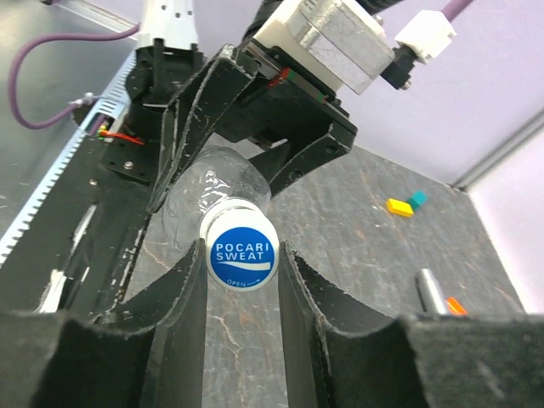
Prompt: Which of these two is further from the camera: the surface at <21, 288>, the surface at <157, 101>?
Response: surface at <157, 101>

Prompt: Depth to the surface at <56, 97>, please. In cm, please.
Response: 50.5

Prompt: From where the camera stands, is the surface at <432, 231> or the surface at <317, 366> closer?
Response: surface at <317, 366>

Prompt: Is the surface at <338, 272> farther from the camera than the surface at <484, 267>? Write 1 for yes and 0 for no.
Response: 0

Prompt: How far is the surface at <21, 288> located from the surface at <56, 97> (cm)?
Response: 30.0

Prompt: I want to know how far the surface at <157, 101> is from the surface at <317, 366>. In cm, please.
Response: 44.5

